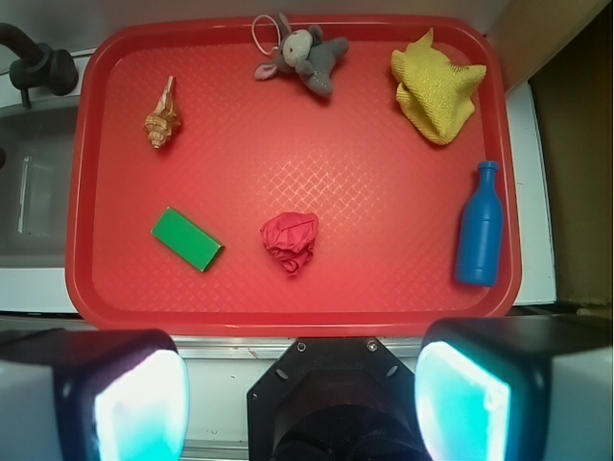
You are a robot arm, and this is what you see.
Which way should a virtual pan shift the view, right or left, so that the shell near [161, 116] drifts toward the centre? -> left
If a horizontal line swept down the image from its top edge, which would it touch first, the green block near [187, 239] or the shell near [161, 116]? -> the shell
